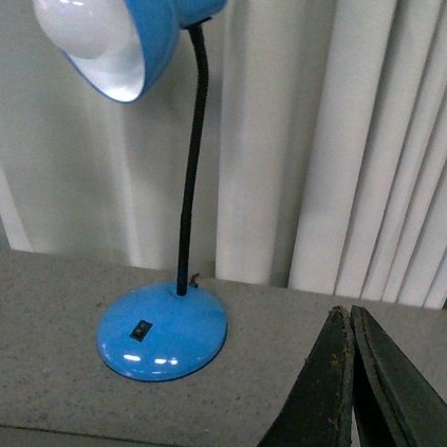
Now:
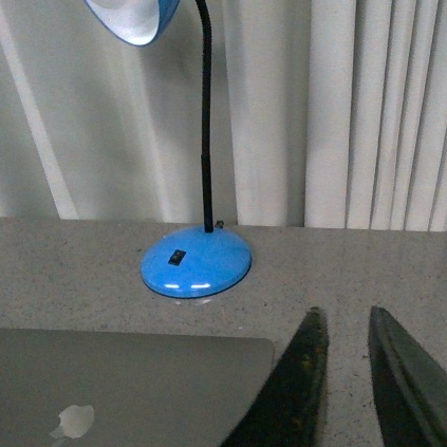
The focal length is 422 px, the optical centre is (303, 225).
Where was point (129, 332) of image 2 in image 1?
[73, 428]
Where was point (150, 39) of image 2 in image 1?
[133, 97]
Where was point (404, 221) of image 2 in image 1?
[399, 292]
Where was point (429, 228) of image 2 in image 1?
[424, 304]
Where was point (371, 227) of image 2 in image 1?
[362, 296]
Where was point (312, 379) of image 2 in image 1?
on the gripper
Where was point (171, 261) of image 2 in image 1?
[134, 335]
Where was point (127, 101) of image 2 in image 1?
[100, 129]
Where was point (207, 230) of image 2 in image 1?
[180, 292]
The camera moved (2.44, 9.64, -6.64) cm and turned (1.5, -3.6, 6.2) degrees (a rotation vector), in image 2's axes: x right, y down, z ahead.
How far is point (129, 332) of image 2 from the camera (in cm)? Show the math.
Same point in image 1: (73, 428)
Lens distortion: small
Without the rotation = (73, 428) rotated by (-1.5, 3.6, -6.2) degrees = (127, 457)
Disparity in y = 457 − 332 = 125 px
Pixels from centre = 457 − 225 = 232 px
Depth = (focal length × move down − pixels from centre × move ahead) / disparity = (422 × 9.64 − 232 × (-6.64)) / 125 = (4068.08 − (-1540.48)) / 125 = 5608.56 / 125 = 44.9 cm
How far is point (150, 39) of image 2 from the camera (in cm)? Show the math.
Same point in image 1: (133, 97)
Lens distortion: small
Without the rotation = (133, 97) rotated by (-1.5, 3.6, -6.2) degrees = (152, 129)
Disparity in y = 129 − 39 = 90 px
Pixels from centre = 129 − 225 = -96 px
Depth = (focal length × move down − pixels from centre × move ahead) / disparity = (422 × 9.64 − (-96) × (-6.64)) / 90 = (4068.08 − 637.44) / 90 = 3430.64 / 90 = 38.1 cm
